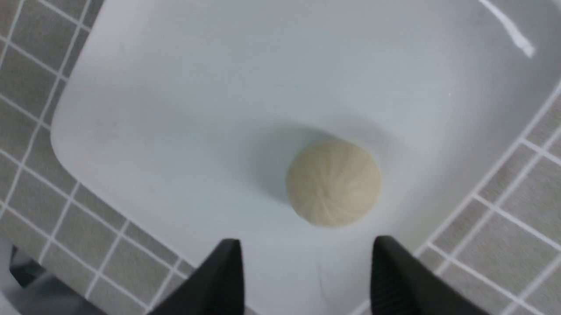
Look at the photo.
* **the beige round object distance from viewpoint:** 21 centimetres.
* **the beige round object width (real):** 5 centimetres.
